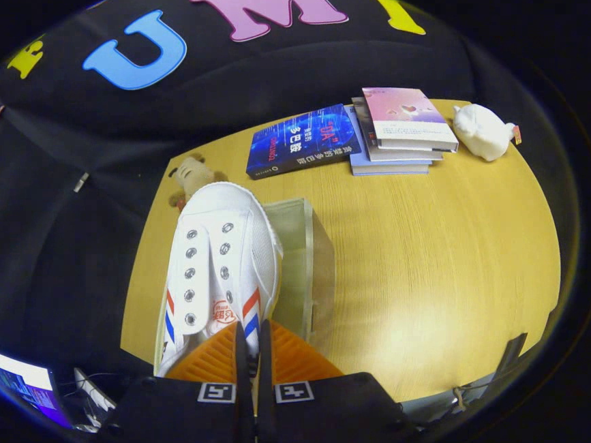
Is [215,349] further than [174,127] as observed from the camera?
No

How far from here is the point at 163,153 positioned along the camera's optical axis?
2.587 feet

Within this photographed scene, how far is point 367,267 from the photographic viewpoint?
34.8 centimetres

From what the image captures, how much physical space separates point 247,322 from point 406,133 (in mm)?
408

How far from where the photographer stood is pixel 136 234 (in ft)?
2.919

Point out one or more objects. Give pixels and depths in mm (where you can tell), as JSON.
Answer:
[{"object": "white cloth shoe", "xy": [221, 254], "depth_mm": 137}, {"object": "clear box", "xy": [307, 262]}, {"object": "tabletop", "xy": [427, 254], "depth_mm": 323}, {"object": "books", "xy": [301, 140], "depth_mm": 468}]

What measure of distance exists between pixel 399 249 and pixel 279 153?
0.333 metres

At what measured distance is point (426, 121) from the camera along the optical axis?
1.117ft

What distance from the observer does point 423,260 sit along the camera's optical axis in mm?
321

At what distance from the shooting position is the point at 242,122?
2.333ft

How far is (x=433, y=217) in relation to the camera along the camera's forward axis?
349 mm

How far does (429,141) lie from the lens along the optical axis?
1.063 ft

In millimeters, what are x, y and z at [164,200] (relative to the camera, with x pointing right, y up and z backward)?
(-438, 92, -663)

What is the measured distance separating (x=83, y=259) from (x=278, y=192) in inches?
34.00

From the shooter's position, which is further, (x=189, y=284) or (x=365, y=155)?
(x=365, y=155)

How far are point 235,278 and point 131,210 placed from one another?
1.079m

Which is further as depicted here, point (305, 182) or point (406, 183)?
point (305, 182)

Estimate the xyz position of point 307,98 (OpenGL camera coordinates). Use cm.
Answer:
(6.0, 46.5, -63.6)
